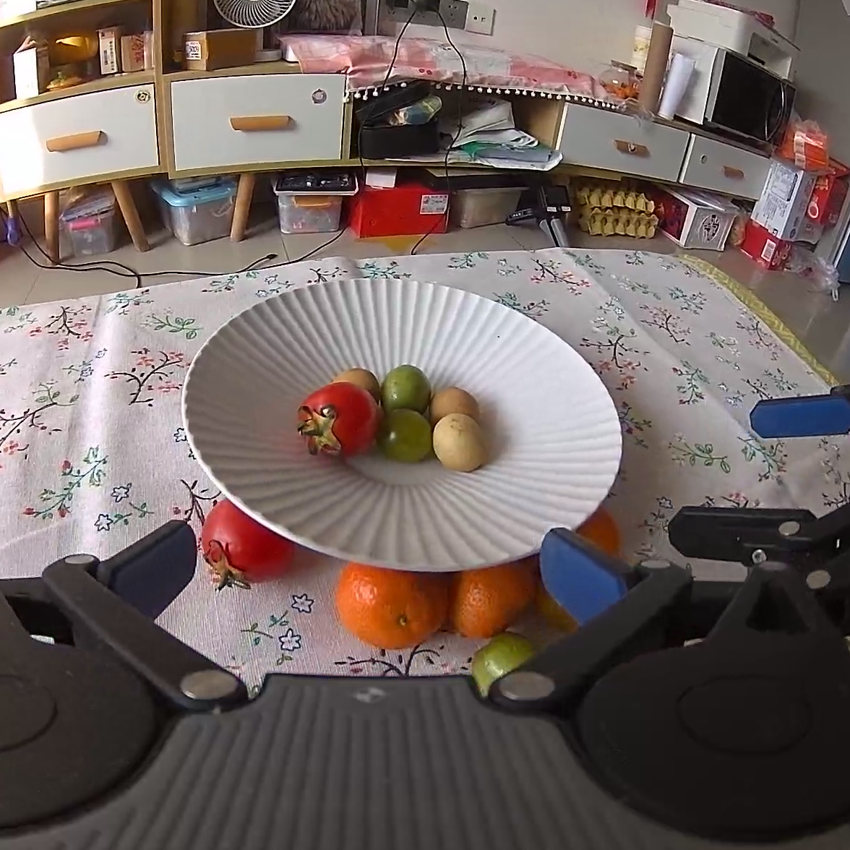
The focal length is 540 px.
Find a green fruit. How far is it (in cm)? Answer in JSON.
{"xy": [403, 434], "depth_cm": 25.3}
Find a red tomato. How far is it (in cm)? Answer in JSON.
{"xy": [335, 417], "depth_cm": 23.4}
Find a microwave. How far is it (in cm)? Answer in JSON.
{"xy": [732, 95], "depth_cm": 110.9}
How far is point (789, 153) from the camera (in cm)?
124.9
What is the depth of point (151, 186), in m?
1.099
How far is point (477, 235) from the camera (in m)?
1.288
